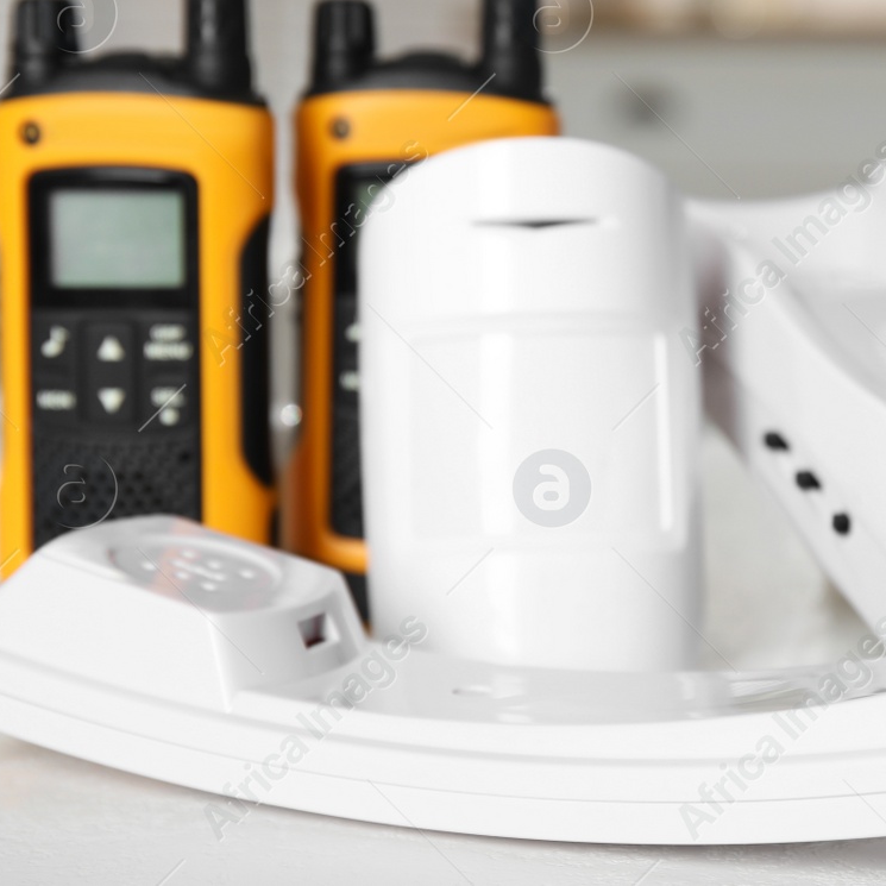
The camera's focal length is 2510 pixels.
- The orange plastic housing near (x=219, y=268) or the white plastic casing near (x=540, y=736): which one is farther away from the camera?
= orange plastic housing
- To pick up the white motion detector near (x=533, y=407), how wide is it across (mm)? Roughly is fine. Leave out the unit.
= 64
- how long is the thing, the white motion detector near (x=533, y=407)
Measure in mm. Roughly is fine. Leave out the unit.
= 100
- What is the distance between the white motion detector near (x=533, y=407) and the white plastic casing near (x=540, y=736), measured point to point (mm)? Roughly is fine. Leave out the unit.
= 74
